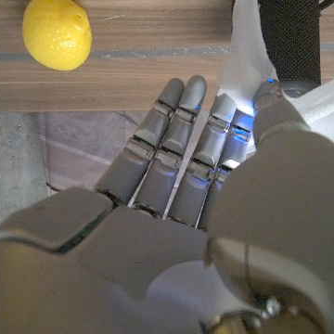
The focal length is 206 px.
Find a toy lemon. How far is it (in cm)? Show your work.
Position in the image: (56, 32)
Opposite edges: (22, 35), (91, 35)
Size in pixels = 91 - 22 = 69 px
Actual size ~ 6.3 cm
Depth = focal length * actual size / size in pixels = 206 * 6.3 / 69 = 18.8 cm
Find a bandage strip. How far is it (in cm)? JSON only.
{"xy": [247, 46], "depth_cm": 11.9}
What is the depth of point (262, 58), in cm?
11.8
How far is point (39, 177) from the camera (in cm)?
66.0
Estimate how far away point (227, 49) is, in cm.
28.7
